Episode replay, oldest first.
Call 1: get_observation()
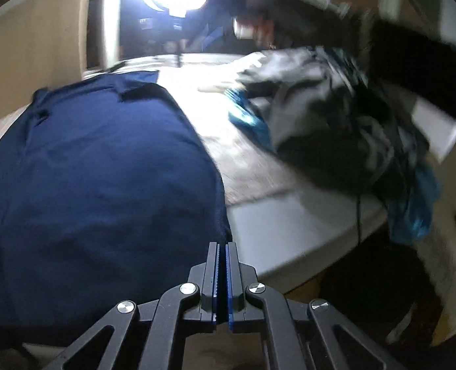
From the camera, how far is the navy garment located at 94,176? 7.3 inches
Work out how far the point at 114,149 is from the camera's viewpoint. 8.6 inches
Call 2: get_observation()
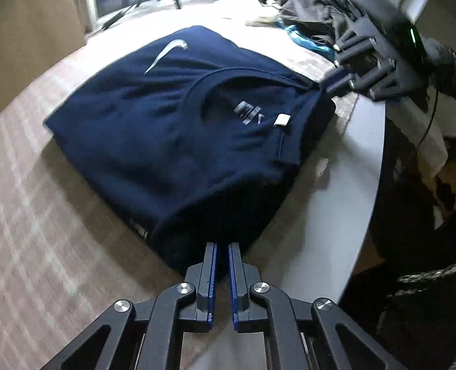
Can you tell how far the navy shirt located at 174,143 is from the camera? 6.6 inches
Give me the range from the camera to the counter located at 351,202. 8.0 inches
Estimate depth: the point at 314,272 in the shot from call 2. 6.5 inches
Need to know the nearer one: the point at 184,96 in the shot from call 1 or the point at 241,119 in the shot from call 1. the point at 241,119 in the shot from call 1
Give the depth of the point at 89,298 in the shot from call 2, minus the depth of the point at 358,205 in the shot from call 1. -5.0 inches
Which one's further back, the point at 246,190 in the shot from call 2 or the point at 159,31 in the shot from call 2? the point at 159,31 in the shot from call 2
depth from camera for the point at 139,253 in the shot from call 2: 6.0 inches
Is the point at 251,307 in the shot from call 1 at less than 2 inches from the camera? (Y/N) N
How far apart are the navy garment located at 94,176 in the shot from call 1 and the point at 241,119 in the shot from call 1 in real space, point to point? 8.7 inches
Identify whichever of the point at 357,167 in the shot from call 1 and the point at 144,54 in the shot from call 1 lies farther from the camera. the point at 144,54 in the shot from call 1
